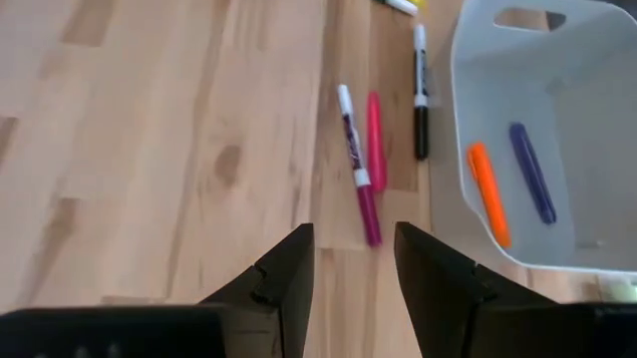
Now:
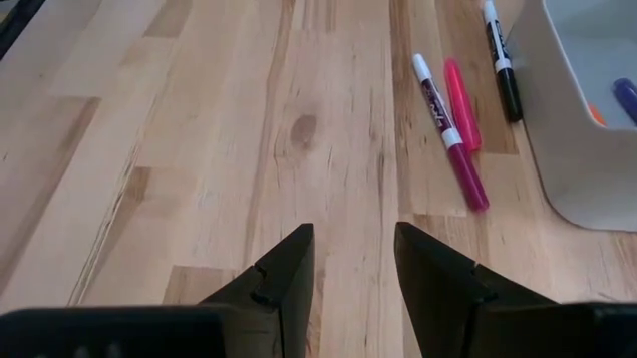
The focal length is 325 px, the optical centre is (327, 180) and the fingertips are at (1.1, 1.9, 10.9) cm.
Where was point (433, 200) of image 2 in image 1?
[337, 236]
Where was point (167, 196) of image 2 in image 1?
[95, 228]
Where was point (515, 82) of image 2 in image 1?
[427, 121]
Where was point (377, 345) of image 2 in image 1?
out of view
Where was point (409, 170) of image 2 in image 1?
[321, 206]
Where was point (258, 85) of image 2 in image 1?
[185, 111]
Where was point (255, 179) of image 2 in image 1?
[179, 213]
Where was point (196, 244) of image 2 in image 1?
[122, 276]
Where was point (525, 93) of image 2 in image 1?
[433, 135]
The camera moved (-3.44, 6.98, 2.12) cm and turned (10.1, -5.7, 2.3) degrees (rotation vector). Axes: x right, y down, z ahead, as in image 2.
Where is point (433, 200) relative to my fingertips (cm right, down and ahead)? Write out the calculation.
Match in image 1: (337, 236)
Lens distortion: small
With the camera's turn undone = (337, 236) rotated by (-10.1, 5.7, -2.3) degrees = (374, 297)
Disparity in y = 297 − 200 = 97 px
Pixels from centre = 297 − 180 = 117 px
Depth = (focal length × move down − pixels from centre × move ahead) / disparity = (325 × 6.98 − 117 × 2.12) / 97 = (2268.5 − 248.04) / 97 = 2020.46 / 97 = 20.8 cm
Right of the camera = (x − centre x) × depth / focal length = (433 − 327) × 20.8 / 325 = 6.8 cm
Down from the camera = (y − centre y) × depth / focal length = (200 − 180) × 20.8 / 325 = 1.3 cm
From the fingertips = (right, down, depth) − fingertips = (6.8, 1.3, 20.8) − (1.1, 1.9, 10.9) = (5.7, -0.6, 9.9) cm
Between the fingers? no
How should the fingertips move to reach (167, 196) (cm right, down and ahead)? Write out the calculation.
Match in image 1: (95, 228)
Lens distortion: small
With the camera's turn undone = (95, 228) rotated by (-10.1, 5.7, -2.3) degrees = (135, 292)
Disparity in y = 292 − 196 = 96 px
Pixels from centre = 292 − 180 = 112 px
Depth = (focal length × move down − pixels from centre × move ahead) / disparity = (325 × 6.98 − 112 × 2.12) / 96 = (2268.5 − 237.44) / 96 = 2031.06 / 96 = 21.2 cm
Right of the camera = (x − centre x) × depth / focal length = (167 − 327) × 21.2 / 325 = -10.4 cm
Down from the camera = (y − centre y) × depth / focal length = (196 − 180) × 21.2 / 325 = 1.0 cm
From the fingertips = (right, down, depth) − fingertips = (-10.4, 1.0, 21.2) − (1.1, 1.9, 10.9) = (-11.5, -0.9, 10.3) cm
Between the fingers? no
